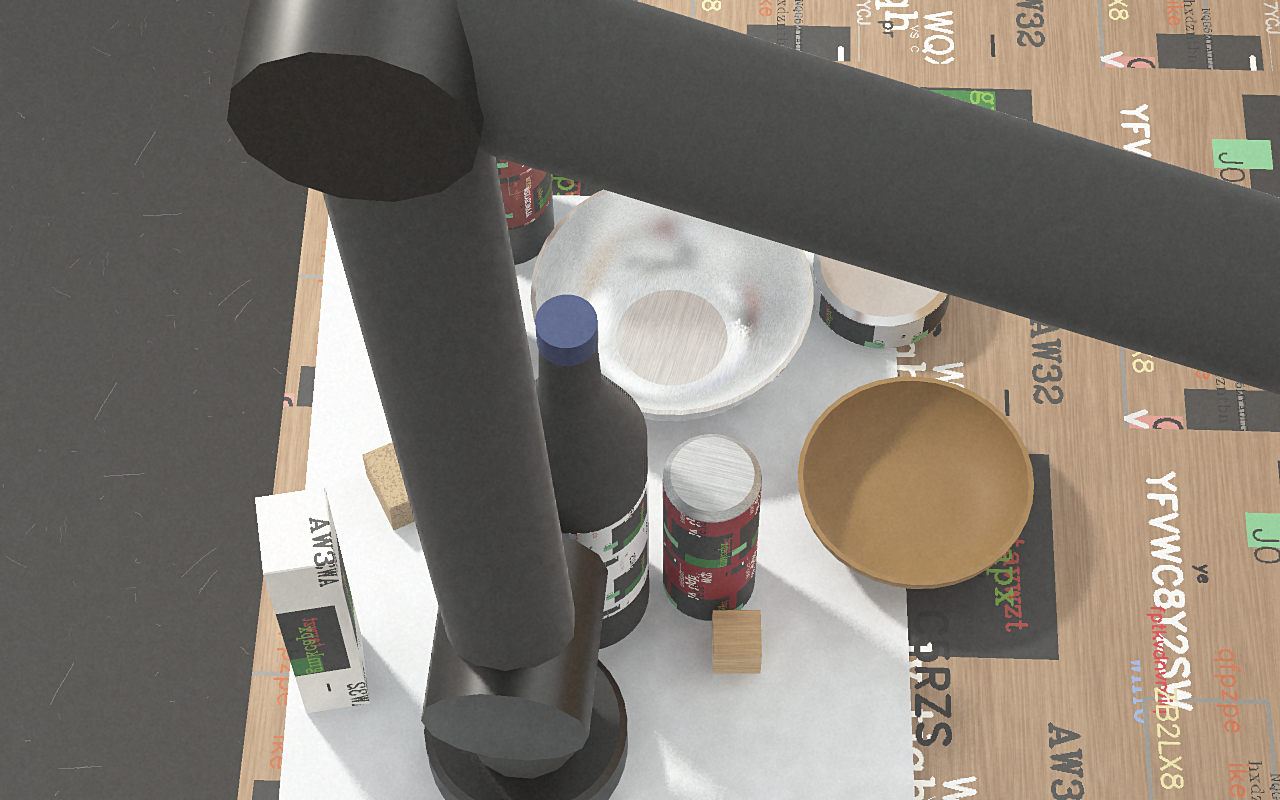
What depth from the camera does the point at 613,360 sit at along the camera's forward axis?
1.58 m

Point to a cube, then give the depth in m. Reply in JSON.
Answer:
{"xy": [736, 641], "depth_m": 1.461}

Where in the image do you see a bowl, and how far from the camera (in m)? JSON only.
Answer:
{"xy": [678, 302], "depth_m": 1.598}

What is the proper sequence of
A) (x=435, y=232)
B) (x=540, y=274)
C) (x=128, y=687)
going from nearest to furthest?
(x=435, y=232) → (x=540, y=274) → (x=128, y=687)

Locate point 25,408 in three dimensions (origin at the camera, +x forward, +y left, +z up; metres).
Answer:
(2.413, 0.568, -0.008)

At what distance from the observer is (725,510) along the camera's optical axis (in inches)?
54.41

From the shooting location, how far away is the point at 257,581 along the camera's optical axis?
91.48 inches

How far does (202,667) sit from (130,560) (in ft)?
0.42

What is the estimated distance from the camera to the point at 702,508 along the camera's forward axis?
138.2 cm

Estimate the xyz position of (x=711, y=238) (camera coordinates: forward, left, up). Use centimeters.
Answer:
(159.8, -4.4, 9.9)

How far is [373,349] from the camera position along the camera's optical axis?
1042 millimetres

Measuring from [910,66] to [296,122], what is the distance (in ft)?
2.89

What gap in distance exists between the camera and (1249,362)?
0.88 metres

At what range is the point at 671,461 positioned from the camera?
1397mm

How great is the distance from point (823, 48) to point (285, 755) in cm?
58.4

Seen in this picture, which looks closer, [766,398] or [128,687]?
[766,398]

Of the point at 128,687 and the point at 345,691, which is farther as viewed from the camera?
the point at 128,687

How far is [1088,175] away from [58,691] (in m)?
1.58

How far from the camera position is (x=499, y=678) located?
4.216 ft
